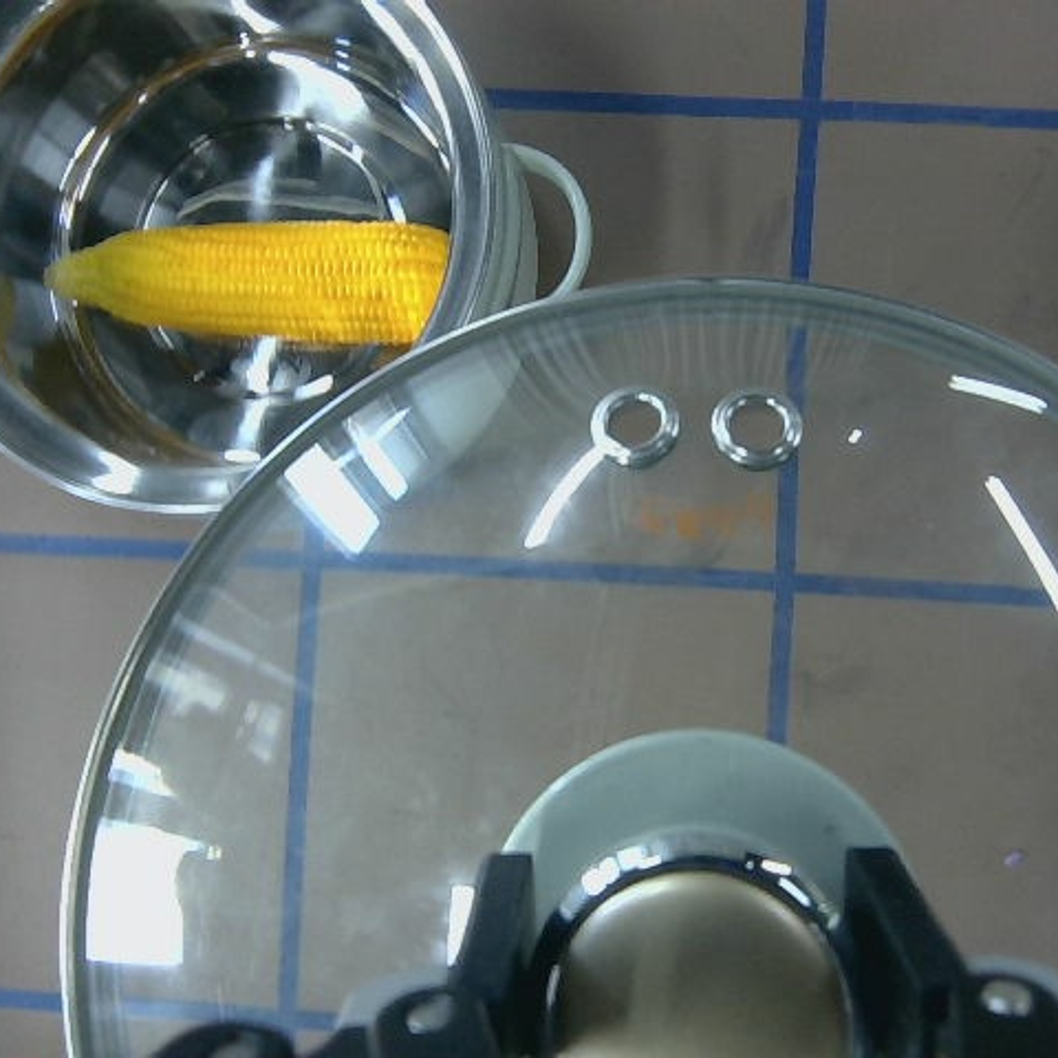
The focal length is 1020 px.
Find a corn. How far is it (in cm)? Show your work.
Pixel: (305, 281)
Endpoints: (246, 223), (246, 336)
Size in the image = 336 - 223 = 113 px
True size ≈ 4.7 cm
Distance from the camera = focal length * true size / size in the image = 1020 * 4.7 / 113 = 42.4 cm
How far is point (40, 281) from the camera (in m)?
0.434
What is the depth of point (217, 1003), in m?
0.216
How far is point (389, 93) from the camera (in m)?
0.453
